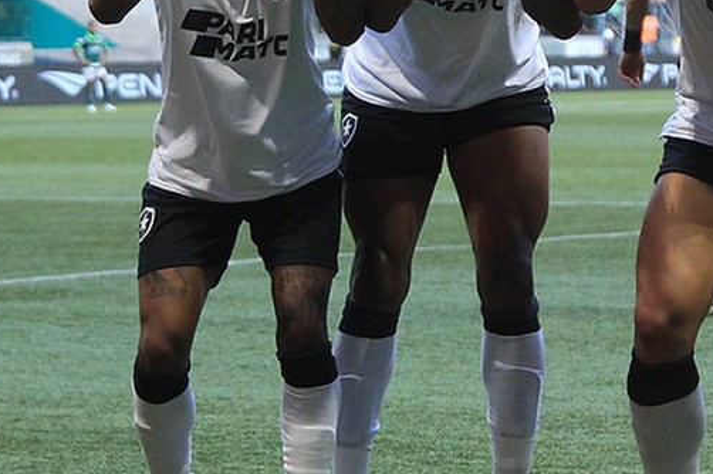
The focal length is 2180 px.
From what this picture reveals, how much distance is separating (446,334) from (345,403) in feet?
14.4

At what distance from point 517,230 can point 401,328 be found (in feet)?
15.6

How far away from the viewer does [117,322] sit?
10.9 meters

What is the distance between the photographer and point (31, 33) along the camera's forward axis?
4698cm

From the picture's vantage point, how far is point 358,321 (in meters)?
5.95

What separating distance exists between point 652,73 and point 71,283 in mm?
31812

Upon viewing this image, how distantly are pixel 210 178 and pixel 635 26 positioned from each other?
71.4 inches

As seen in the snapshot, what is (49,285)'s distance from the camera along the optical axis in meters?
12.5

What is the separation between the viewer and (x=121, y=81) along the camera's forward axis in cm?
4241

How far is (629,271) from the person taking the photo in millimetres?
12892

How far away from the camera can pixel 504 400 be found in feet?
19.2

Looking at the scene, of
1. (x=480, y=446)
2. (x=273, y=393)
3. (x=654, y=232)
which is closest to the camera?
(x=654, y=232)

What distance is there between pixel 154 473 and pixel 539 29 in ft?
5.42

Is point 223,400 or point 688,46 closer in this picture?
point 688,46

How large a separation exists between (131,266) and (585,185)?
289 inches

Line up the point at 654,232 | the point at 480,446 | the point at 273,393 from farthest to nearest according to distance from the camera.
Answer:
the point at 273,393 → the point at 480,446 → the point at 654,232

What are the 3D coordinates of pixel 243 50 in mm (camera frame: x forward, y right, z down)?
(5470, -283, -468)

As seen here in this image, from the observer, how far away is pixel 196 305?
548 centimetres

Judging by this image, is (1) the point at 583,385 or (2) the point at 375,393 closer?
(2) the point at 375,393

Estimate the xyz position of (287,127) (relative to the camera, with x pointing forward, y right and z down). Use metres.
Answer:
(5.52, -0.17, -0.28)

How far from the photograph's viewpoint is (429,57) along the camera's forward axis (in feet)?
19.1

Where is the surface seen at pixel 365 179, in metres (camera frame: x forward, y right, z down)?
(5.86, 0.02, -0.15)

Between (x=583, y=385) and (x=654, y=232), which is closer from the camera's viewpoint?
(x=654, y=232)
